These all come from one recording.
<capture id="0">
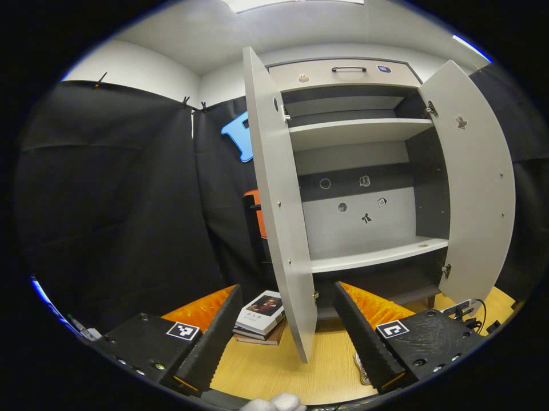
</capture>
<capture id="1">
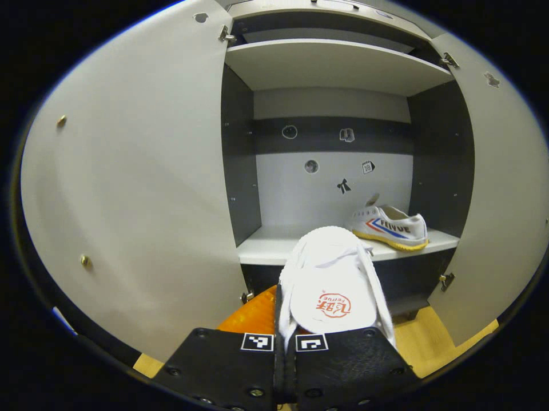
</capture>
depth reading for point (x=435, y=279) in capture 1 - 25.4 cm
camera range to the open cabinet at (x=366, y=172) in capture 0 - 60.1 cm
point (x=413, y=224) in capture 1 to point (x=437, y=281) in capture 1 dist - 22.5 cm
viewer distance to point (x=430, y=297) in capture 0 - 36.9 cm
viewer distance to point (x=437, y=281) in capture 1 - 24.4 cm
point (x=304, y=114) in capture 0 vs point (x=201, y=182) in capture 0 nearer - point (x=304, y=114) in capture 0
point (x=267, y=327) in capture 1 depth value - 8.1 cm
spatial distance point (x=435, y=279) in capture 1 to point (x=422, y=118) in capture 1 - 45.1 cm
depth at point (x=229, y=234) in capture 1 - 27.5 cm
